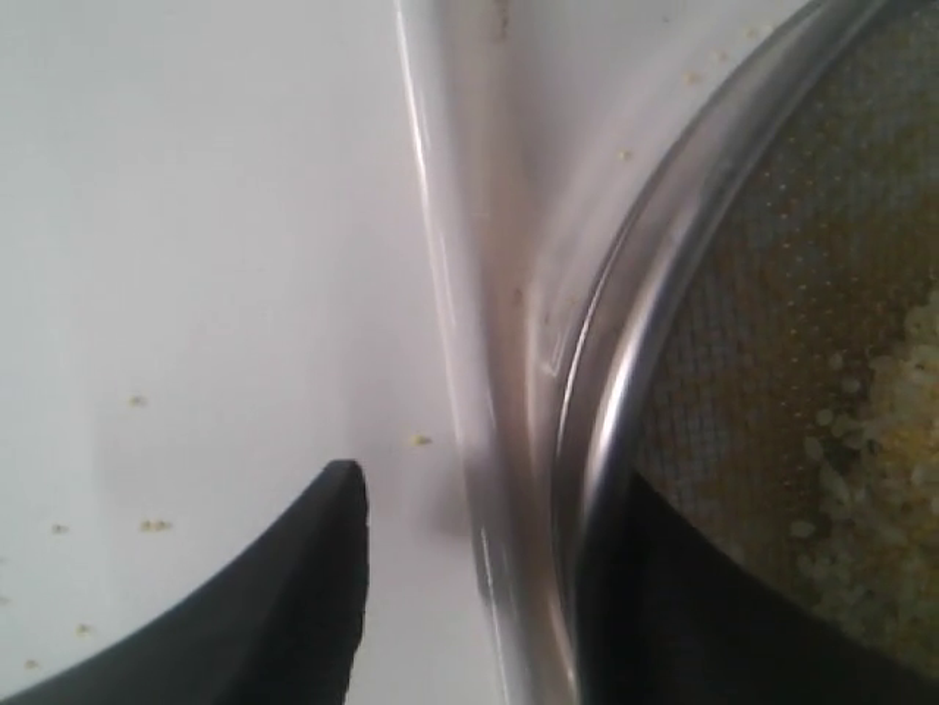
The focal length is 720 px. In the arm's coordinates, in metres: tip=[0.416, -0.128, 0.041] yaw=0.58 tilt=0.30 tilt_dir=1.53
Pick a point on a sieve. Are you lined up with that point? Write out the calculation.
Sieve: at (773, 253)
Where the gripper would land: (462, 481)
Error right in the image ≈ 0.053 m
Error up in the image ≈ 0.043 m
Image right, in the arm's axes = (cos(yaw), sin(yaw)) = (cos(0.58), sin(0.58)) = (0.836, 0.548)
Image up, in the arm's axes = (-sin(yaw), cos(yaw)) = (-0.548, 0.836)
Move = error right × image right + error up × image up = 0.053 × (0.836, 0.548) + 0.043 × (-0.548, 0.836) = (0.021, 0.065) m
New position = tip + move = (0.416, -0.128) + (0.021, 0.065) = (0.437, -0.063) m
Distance to move = √(0.021² + 0.065²) = 0.068 m
Lined up (within 0.02 m)? 0.068 ≥ 0.02, so no
